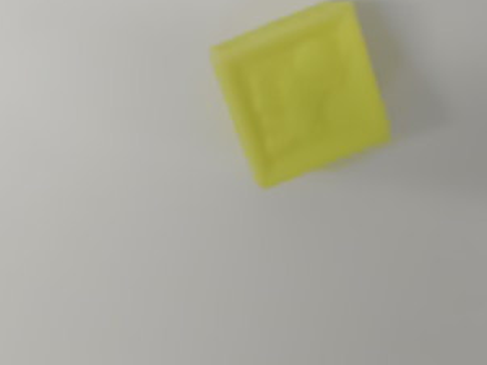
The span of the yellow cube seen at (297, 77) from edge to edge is 0.054 m.
